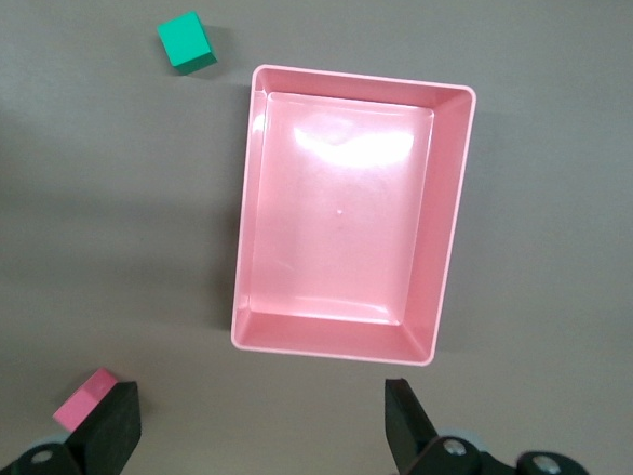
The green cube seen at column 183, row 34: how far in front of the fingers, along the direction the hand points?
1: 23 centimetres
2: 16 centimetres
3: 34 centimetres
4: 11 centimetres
3
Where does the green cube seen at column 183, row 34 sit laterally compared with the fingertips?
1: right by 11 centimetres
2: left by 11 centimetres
2
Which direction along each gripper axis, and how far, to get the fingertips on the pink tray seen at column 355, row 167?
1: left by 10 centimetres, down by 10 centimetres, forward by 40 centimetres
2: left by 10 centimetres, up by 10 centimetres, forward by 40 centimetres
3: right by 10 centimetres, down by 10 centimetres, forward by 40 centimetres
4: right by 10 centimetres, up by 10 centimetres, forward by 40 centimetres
4
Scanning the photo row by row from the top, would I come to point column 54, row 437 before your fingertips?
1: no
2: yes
1
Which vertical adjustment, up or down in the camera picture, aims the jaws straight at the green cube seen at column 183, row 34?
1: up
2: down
1
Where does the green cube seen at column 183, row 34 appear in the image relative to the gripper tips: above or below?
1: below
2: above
2
